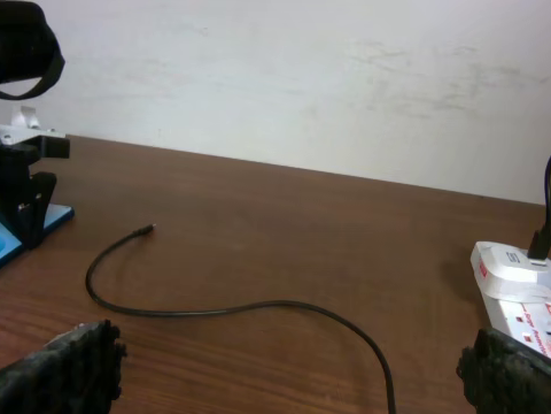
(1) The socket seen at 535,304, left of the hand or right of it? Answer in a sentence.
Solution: The lateral correction needed for the socket seen at 535,304 is to the right.
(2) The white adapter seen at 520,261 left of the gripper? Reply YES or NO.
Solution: NO
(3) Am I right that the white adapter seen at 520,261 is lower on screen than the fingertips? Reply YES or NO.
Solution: NO.
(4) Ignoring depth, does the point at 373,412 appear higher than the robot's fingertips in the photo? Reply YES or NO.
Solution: NO.
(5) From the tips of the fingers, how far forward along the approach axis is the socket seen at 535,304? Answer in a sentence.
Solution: Depth-wise, along the approach, the socket seen at 535,304 lies in front of the fingers by 199 mm.
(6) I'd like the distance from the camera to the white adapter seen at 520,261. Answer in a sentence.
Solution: The distance between the camera and the white adapter seen at 520,261 comes out to 338 mm.
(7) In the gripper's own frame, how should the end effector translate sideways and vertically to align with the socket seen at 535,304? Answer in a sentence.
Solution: The sideways and vertical offset from the gripper's axis to the socket seen at 535,304 is 217 mm to the right and 150 mm down.
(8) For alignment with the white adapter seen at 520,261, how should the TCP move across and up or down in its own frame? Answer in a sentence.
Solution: To line the gripper up with the white adapter seen at 520,261 in its own frame, it should move 204 mm to the right and 116 mm down.
